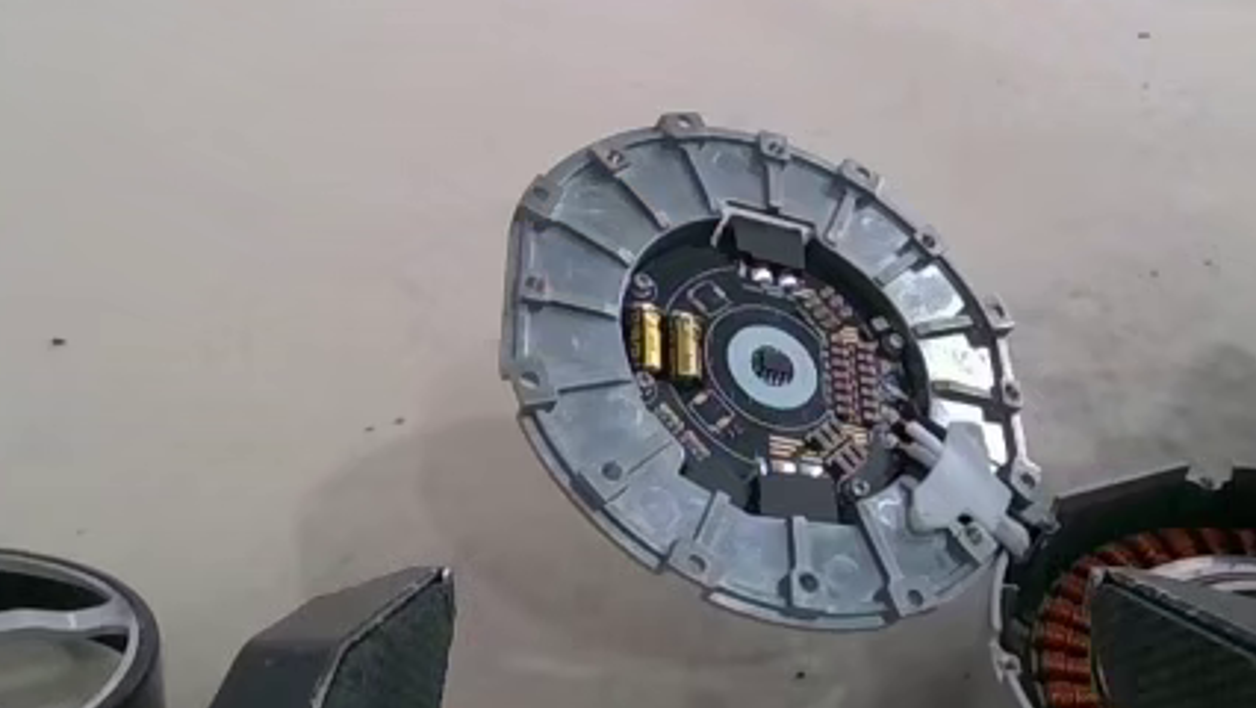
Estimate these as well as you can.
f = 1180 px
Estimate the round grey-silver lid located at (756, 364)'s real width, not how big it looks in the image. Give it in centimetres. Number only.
8.7

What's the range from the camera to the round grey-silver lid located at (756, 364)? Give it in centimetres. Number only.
18.1

